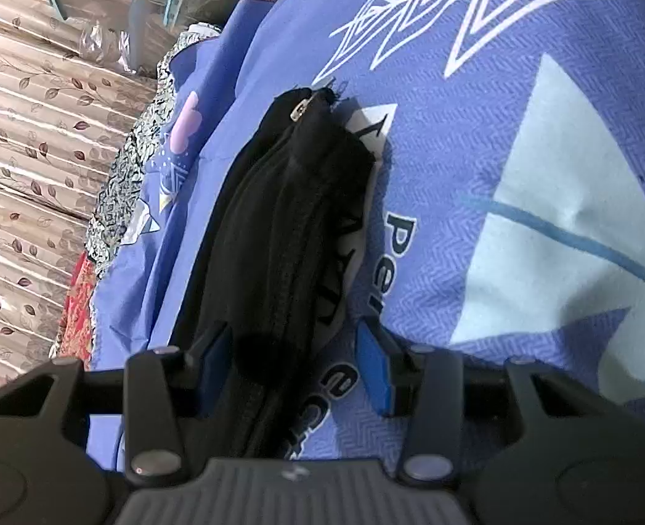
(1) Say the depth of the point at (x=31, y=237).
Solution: Around 1.30 m
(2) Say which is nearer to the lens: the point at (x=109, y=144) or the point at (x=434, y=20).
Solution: The point at (x=434, y=20)
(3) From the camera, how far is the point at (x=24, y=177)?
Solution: Around 1.26 m
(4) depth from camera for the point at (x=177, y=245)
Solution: Around 0.62 m
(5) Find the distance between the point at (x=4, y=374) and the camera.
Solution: Around 1.30 m
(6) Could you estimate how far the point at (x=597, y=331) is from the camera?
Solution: Around 0.10 m
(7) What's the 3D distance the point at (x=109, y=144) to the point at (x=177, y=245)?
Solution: Around 0.97 m
